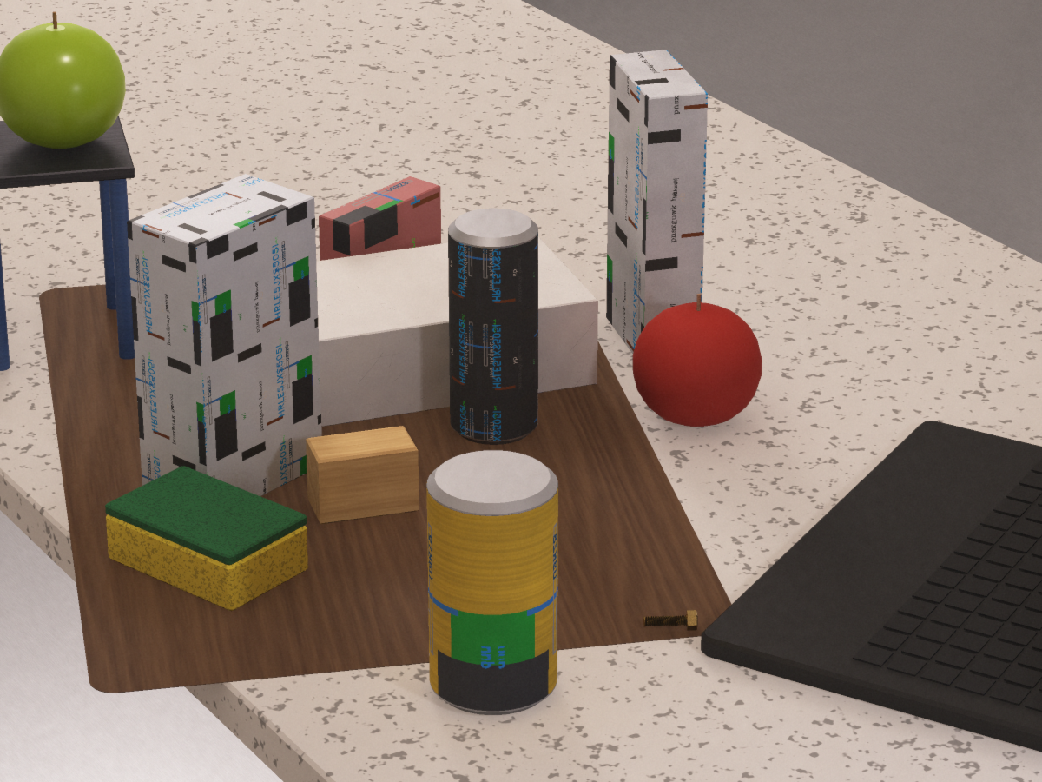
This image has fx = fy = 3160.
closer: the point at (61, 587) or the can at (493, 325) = the can at (493, 325)
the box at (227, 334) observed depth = 1.8m
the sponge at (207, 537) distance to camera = 1.7m
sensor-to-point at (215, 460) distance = 1.8m
